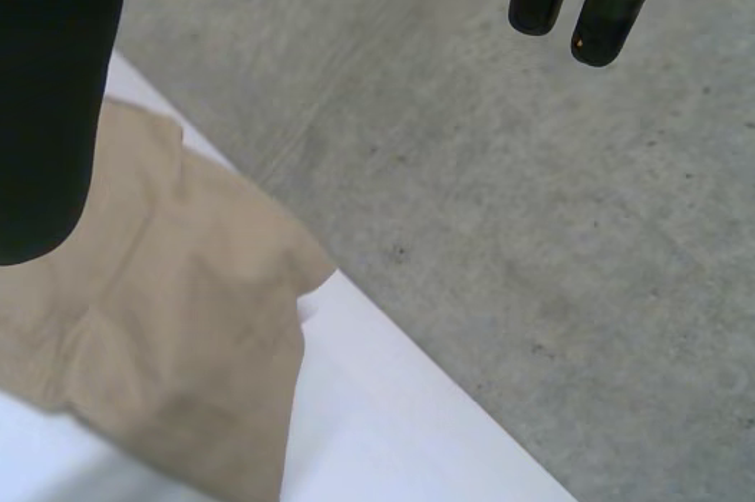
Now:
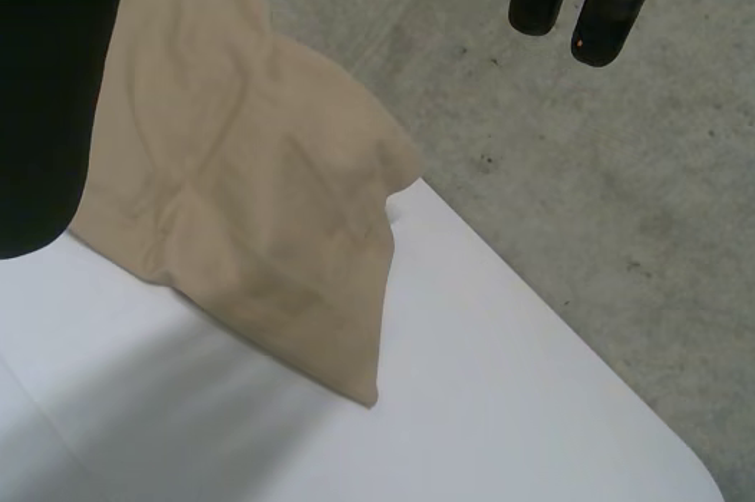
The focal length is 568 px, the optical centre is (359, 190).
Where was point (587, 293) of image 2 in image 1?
[498, 375]
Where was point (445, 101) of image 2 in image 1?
[358, 195]
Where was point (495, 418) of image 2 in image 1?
out of view
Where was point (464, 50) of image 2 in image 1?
[373, 149]
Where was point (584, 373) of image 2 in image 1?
[497, 457]
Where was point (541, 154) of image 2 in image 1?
[448, 244]
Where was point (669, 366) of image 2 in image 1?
[576, 443]
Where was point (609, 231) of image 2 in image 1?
[513, 316]
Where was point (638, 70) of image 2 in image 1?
[528, 169]
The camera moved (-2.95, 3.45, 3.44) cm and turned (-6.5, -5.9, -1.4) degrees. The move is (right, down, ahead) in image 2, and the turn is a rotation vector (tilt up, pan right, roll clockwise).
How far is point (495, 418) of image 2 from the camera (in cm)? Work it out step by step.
Same point in image 1: out of view, so can't triangulate
Depth ≈ 46.9 cm
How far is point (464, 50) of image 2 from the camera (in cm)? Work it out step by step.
Same point in image 1: (373, 149)
Lens distortion: small
Without the rotation = (373, 149) rotated by (6.5, 5.9, 1.4) degrees = (434, 84)
Parallax in y = 84 − 50 = 34 px
Pixels from centre = 84 − 190 = -106 px
Depth = (focal length × move down − pixels from centre × move ahead) / parallax = (568 × 3.45 − (-106) × 3.44) / 34 = (1959.6 − (-364.64)) / 34 = 2324.24 / 34 = 68.4 cm
